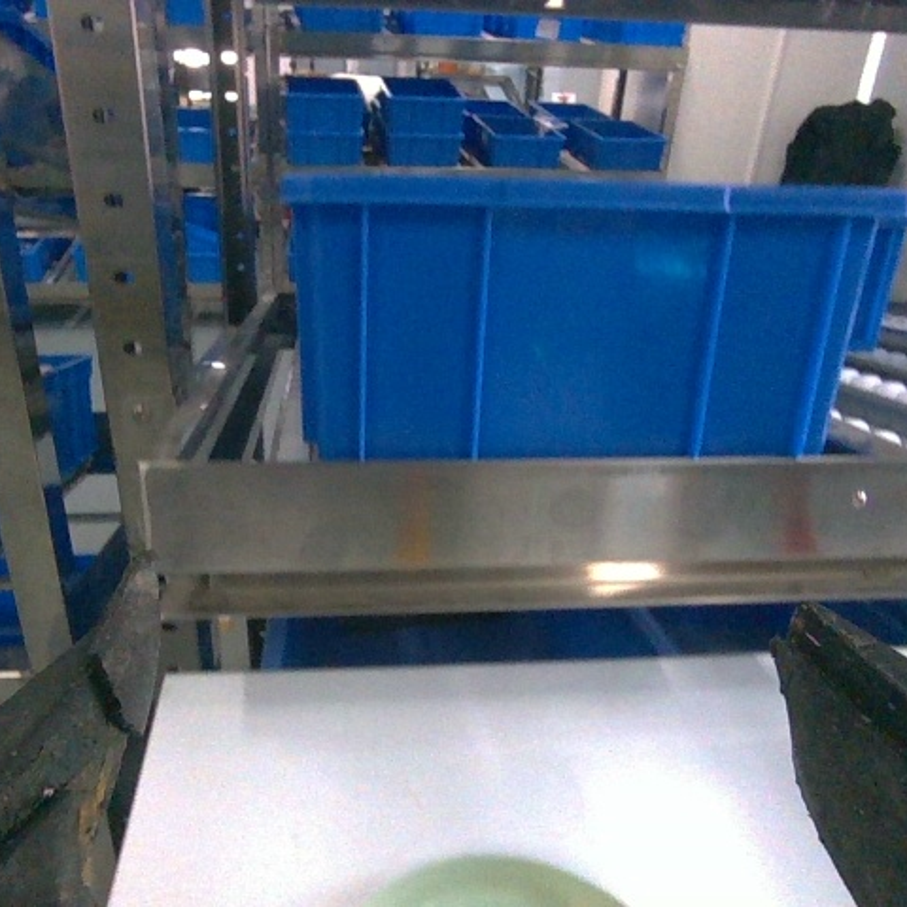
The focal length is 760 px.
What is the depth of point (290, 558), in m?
0.45
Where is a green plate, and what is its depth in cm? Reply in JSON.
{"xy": [467, 879], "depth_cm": 38.6}
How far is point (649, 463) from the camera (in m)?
0.45
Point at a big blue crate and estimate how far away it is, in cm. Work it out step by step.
Position in the image: (632, 320)
Edges: (299, 315), (855, 315)
Size in pixels = 855 − 299 = 556 px
Physical size ≈ 32.1 cm
Distance = focal length × physical size ÷ size in pixels = 760 × 32.1 ÷ 556 = 43.9 cm
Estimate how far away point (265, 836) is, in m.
0.42
